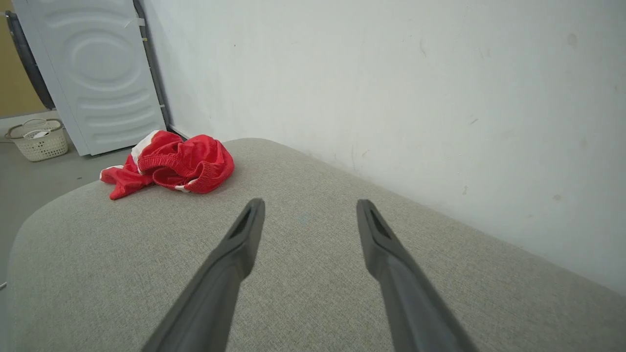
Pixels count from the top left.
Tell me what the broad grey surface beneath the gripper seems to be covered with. It seems to be covered with woven fabric.
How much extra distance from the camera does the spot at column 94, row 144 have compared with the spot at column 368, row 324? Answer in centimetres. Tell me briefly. Looks like 113.6 cm.
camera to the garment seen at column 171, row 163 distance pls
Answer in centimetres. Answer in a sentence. It's roughly 36.8 cm from the lens.
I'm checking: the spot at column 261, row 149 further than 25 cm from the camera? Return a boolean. True
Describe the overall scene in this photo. A two-fingered gripper is held open above a grey upholstered surface that runs alongside a white wall. A crumpled piece of red and white fabric lies toward its far end. In the background at the left, a white appliance stands on the floor near a cream-coloured basket.
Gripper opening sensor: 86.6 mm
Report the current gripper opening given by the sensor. The sensor gives a gripper opening of 86.6 mm.
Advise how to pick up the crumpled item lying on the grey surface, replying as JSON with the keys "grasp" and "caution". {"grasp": "pinch a raised fold of the fabric between both fingers and lift slowly", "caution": "avoid pinching the grey upholstery underneath"}
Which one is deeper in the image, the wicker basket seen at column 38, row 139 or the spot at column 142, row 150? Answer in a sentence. The wicker basket seen at column 38, row 139 is further away.
